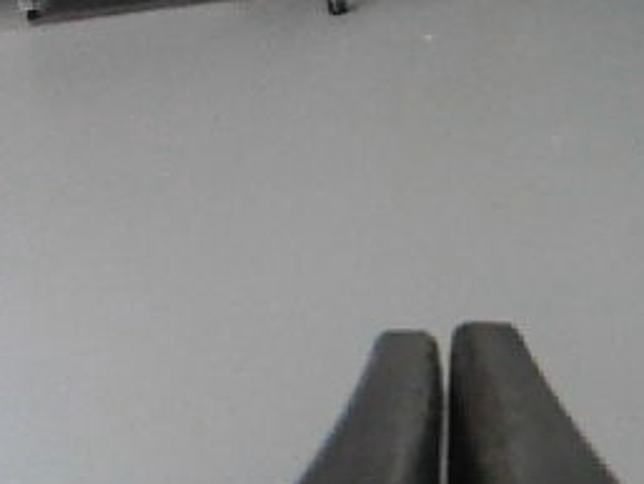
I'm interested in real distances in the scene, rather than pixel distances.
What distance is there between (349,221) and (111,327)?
439 mm

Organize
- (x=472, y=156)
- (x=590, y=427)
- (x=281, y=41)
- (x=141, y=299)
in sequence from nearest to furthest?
(x=590, y=427)
(x=141, y=299)
(x=472, y=156)
(x=281, y=41)

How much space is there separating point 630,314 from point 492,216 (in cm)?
37.4

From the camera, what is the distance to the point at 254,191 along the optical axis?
7.697ft

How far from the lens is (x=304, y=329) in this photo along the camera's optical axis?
192.7 centimetres

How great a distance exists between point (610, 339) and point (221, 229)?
0.781 meters

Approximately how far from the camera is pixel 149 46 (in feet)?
10.260

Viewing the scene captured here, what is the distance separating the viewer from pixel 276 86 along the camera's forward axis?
9.072ft

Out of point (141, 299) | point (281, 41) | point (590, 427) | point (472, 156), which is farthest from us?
point (281, 41)

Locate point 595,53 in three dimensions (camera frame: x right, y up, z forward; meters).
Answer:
(0.586, 0.402, 2.596)

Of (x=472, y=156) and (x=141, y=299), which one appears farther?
(x=472, y=156)

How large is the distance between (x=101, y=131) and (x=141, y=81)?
25.7 centimetres

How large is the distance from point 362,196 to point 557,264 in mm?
443

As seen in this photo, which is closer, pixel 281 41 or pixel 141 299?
pixel 141 299

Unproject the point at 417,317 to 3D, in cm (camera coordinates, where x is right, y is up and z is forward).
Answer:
(14.5, -11.4, 189.6)

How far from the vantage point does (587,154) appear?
2228 mm

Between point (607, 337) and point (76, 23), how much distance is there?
2.081m

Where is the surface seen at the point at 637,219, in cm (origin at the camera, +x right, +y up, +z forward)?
(51.8, 3.5, 200.4)

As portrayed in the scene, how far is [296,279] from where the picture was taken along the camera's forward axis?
205.3 centimetres

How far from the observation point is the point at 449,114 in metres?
2.472

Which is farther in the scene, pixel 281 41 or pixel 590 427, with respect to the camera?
pixel 281 41

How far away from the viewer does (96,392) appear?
189.7cm

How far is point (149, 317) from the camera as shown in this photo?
204.2cm
